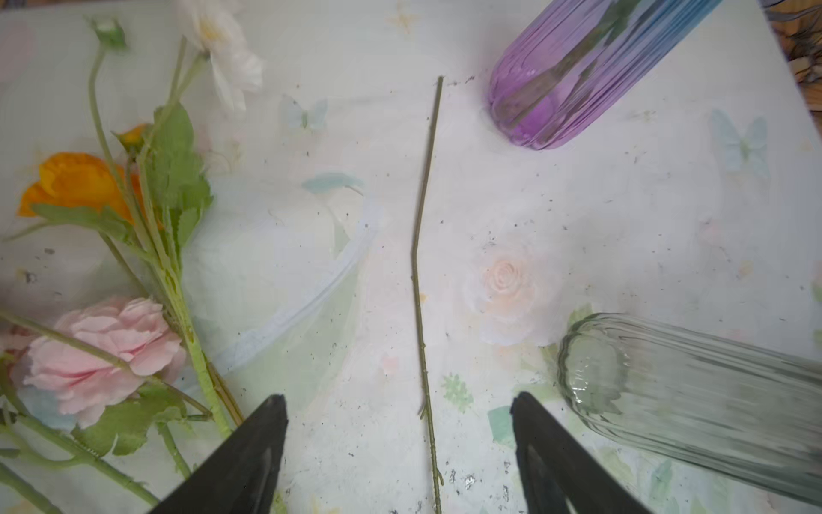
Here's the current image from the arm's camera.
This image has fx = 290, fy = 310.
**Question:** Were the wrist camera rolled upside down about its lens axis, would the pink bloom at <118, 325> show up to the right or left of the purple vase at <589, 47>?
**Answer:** Right

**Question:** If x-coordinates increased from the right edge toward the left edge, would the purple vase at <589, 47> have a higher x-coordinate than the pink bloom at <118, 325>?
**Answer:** No

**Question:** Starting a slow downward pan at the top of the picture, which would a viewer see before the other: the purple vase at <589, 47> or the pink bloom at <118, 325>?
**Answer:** The purple vase

